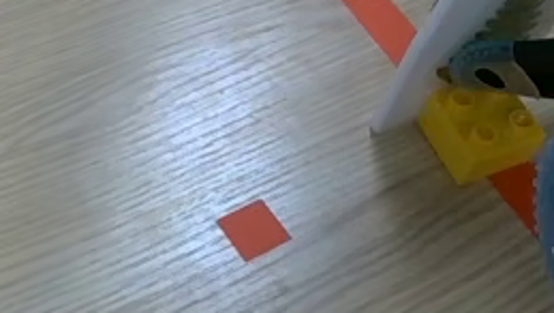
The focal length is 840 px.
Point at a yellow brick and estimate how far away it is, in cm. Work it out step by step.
Position in the image: (484, 131)
Endpoints: (454, 88), (508, 168)
Apparent size = √((508 - 454)² + (168 - 88)²) = 97 px
Actual size ≈ 3.6 cm
Depth = focal length · actual size / apparent size = 840 · 3.6 / 97 = 31.2 cm
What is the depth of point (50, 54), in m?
0.351
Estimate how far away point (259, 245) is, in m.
0.302
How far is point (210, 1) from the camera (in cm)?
36.8
